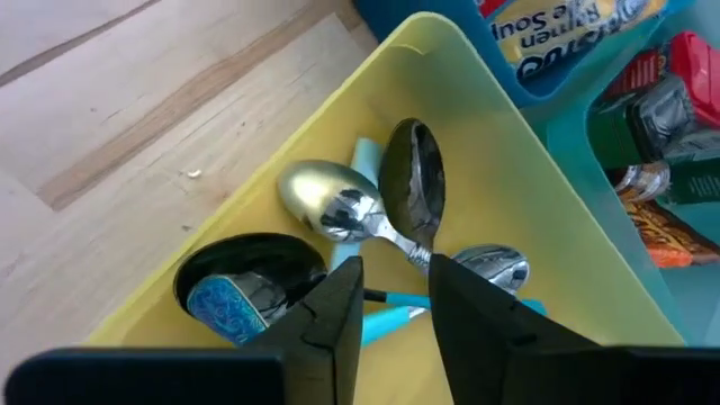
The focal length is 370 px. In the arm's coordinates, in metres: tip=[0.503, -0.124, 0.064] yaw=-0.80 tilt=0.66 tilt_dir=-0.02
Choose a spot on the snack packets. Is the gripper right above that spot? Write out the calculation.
Snack packets: pixel (564, 33)
Going straight down, the gripper lands at: (329, 261)
Offset right in the image ≈ 0.100 m
Offset up in the image ≈ 0.108 m
Image right, in the arm's axes = (cos(yaw), sin(yaw)) = (cos(-0.80), sin(-0.80)) = (0.697, -0.717)
Image up, in the arm's axes = (-sin(yaw), cos(yaw)) = (0.717, 0.697)
Move = offset right · image right + offset up · image up = 0.100 · (0.697, -0.717) + 0.108 · (0.717, 0.697) = (0.147, 0.004) m
Target = tip + move = (0.503, -0.124) + (0.147, 0.004) = (0.650, -0.120) m
Length of the move = √(0.147² + 0.004²) = 0.147 m
Lined up (within 0.02 m)? 0.147 ≥ 0.02, so no
